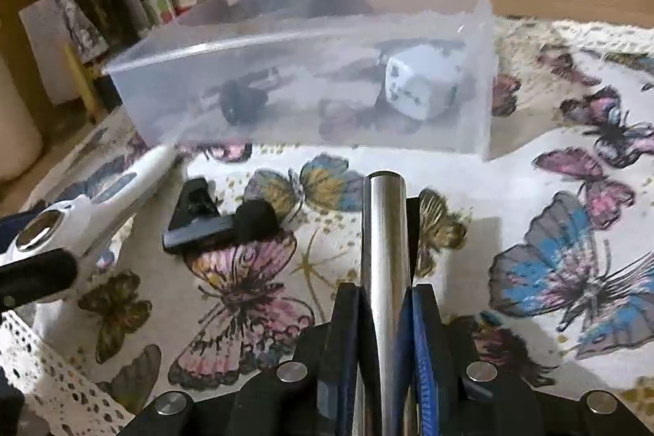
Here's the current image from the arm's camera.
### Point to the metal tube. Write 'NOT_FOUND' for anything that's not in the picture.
(384, 289)

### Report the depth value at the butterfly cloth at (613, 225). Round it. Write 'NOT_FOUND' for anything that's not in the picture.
Its depth is about 16 cm.

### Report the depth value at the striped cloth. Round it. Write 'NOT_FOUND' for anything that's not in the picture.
NOT_FOUND

